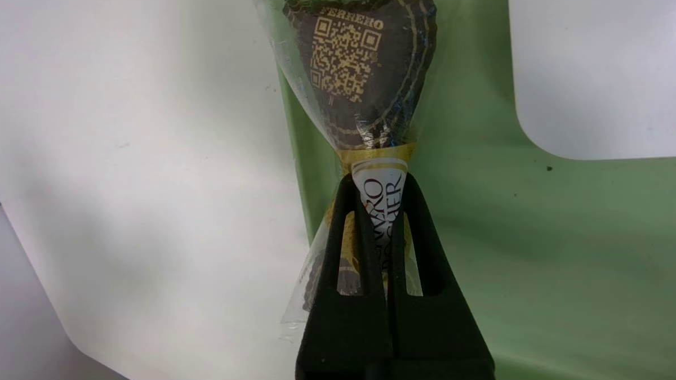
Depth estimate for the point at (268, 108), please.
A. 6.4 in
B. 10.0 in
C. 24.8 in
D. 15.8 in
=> A. 6.4 in
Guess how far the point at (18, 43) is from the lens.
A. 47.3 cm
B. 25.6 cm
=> B. 25.6 cm
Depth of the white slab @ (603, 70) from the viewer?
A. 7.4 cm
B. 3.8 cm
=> A. 7.4 cm
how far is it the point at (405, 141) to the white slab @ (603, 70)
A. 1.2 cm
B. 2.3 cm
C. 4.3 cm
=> C. 4.3 cm
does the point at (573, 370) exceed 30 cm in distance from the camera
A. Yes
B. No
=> B. No
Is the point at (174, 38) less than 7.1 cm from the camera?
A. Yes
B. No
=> B. No
